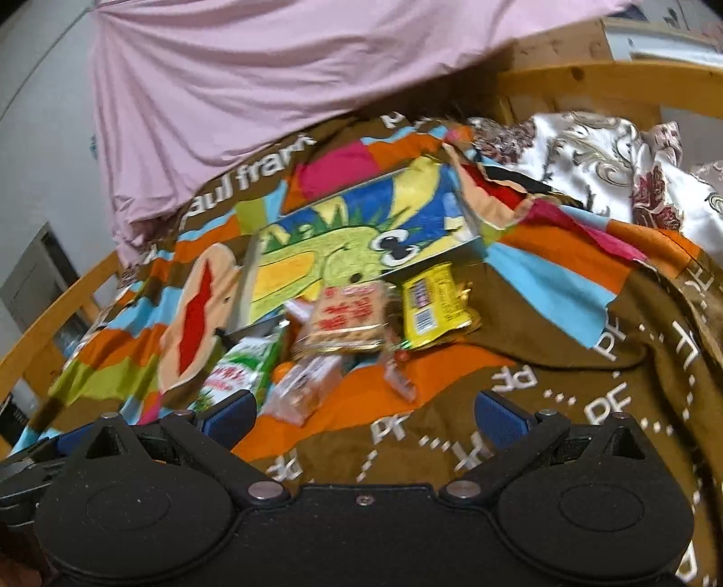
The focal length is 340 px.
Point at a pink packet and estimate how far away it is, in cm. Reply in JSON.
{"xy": [302, 389], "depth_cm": 26.8}
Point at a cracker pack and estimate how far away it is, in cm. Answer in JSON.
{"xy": [348, 323], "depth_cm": 29.3}
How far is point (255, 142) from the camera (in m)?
0.689
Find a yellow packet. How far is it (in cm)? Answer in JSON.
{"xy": [431, 305], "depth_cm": 28.4}
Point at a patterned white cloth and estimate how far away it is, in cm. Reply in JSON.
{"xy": [587, 149], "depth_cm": 28.6}
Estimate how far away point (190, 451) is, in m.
0.065
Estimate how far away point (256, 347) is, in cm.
36.9
